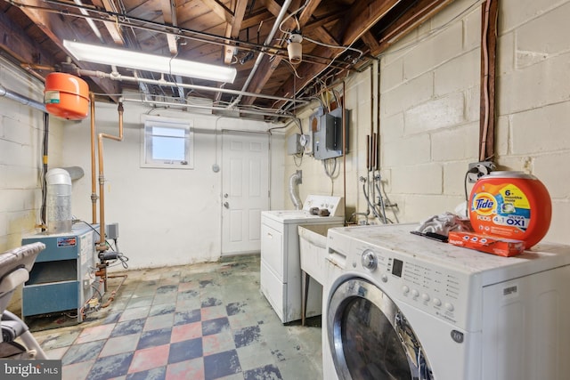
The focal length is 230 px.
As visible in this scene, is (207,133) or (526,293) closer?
(526,293)

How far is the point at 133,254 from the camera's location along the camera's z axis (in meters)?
3.15

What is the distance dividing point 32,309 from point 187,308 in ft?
3.82

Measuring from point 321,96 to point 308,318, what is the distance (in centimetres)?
232

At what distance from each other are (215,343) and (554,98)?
239 cm

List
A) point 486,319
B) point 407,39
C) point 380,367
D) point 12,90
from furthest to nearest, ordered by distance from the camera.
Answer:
point 12,90 > point 407,39 > point 380,367 > point 486,319

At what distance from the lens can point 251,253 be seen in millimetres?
3793

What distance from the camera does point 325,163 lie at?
2711 millimetres

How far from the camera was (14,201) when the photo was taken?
2.10 m

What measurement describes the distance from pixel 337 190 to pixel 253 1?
5.89 ft

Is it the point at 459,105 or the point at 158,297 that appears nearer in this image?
the point at 459,105

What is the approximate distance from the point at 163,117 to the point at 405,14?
3.09 m

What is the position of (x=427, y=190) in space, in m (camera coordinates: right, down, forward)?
(0.93, 0.00, 1.49)

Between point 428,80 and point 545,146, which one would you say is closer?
point 545,146

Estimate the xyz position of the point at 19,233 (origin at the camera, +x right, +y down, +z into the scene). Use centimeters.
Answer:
(-251, 41, 216)

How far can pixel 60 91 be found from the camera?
1862 millimetres

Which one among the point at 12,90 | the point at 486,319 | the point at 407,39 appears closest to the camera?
the point at 486,319

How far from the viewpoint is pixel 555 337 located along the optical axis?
700mm

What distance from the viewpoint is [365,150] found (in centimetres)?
205

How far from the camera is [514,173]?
732 mm

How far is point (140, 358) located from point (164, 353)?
0.15 metres

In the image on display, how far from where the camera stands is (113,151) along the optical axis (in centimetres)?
306

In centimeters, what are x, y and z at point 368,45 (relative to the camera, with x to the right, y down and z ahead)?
(67, -117, 185)
